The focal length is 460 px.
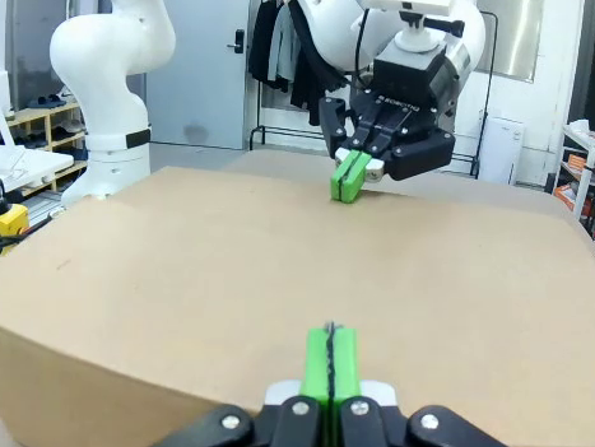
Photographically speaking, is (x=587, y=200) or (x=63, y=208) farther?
(x=587, y=200)

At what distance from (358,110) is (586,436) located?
0.321 meters

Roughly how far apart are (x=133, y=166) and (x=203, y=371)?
2.109 ft

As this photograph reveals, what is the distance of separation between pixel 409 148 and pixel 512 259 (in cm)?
13.3

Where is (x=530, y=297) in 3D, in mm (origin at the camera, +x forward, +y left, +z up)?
(219, -124, -39)

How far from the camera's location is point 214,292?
209mm

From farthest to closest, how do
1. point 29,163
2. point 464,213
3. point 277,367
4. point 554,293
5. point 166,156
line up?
point 166,156
point 29,163
point 464,213
point 554,293
point 277,367

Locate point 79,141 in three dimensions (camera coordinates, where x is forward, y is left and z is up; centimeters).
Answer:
(316.8, 166.6, 62.5)

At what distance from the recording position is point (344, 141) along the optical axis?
373 millimetres

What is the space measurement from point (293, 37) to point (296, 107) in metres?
0.701

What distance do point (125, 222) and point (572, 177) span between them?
135.51 inches

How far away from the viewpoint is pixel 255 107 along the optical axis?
4189mm

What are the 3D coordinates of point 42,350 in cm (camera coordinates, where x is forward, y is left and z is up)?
(16.3, 10.6, -5.2)

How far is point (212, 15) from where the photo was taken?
12.172 feet

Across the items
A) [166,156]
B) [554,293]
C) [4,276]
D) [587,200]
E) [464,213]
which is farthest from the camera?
[166,156]

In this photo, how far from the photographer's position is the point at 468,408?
0.477 ft

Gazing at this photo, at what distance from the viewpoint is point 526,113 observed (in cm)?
371.0

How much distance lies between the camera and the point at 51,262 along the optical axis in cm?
21.9

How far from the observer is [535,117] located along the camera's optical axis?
3702mm

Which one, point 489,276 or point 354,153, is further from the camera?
point 354,153

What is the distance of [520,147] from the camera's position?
3.560 meters

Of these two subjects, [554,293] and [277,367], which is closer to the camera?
[277,367]

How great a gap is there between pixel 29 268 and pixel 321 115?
27.3 centimetres
